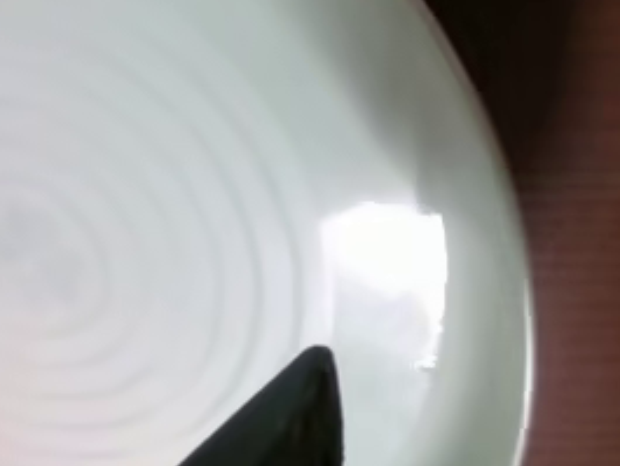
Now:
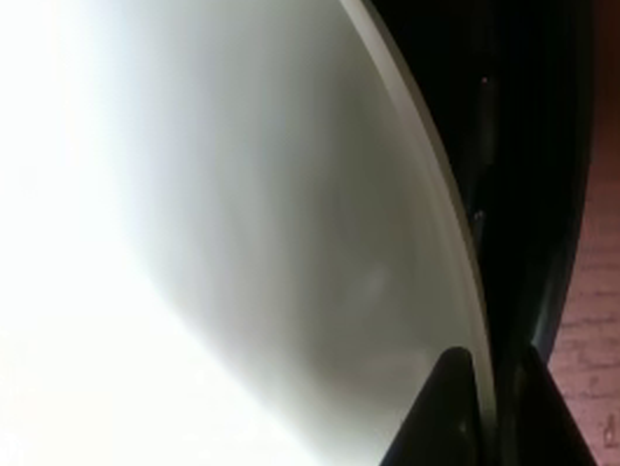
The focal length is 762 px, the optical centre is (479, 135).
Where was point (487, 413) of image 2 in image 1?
on the gripper
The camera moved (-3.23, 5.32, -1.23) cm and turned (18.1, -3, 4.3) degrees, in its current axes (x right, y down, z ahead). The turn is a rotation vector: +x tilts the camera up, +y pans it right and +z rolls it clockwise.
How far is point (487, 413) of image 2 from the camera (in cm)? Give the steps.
Same point in image 1: it moves with the camera, so can't triangulate
Depth by eye ≈ 7.9 cm
